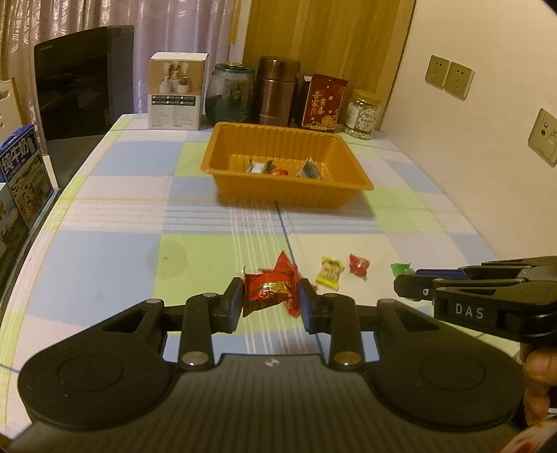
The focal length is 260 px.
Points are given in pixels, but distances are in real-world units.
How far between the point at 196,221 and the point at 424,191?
1.745ft

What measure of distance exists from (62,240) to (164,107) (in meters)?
0.404

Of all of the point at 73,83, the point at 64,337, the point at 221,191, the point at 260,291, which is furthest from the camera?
the point at 73,83

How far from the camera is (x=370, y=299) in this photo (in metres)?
0.310

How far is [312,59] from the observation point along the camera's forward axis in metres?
0.650

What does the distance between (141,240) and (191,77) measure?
0.405 meters

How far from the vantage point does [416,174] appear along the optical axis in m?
0.634

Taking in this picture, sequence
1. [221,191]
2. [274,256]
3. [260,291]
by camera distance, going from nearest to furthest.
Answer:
1. [260,291]
2. [274,256]
3. [221,191]

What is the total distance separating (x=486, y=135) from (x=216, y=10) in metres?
1.386

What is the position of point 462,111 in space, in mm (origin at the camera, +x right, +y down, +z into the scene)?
(485, -279, 490)

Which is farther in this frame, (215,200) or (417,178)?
(417,178)

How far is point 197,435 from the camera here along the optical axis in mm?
36

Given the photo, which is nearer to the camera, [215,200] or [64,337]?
[64,337]

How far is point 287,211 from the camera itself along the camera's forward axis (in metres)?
0.420

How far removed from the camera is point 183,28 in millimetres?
1109

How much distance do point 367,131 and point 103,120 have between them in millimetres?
861

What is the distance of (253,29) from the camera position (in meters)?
0.566

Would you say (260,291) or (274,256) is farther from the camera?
(274,256)

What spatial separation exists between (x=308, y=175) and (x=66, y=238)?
0.415 meters

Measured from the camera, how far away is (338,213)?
44.0 centimetres

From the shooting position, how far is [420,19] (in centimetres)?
53.3

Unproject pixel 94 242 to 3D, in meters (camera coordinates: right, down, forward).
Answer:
(-0.246, 0.030, 0.299)

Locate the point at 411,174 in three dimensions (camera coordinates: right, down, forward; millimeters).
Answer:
(376, -123, 624)
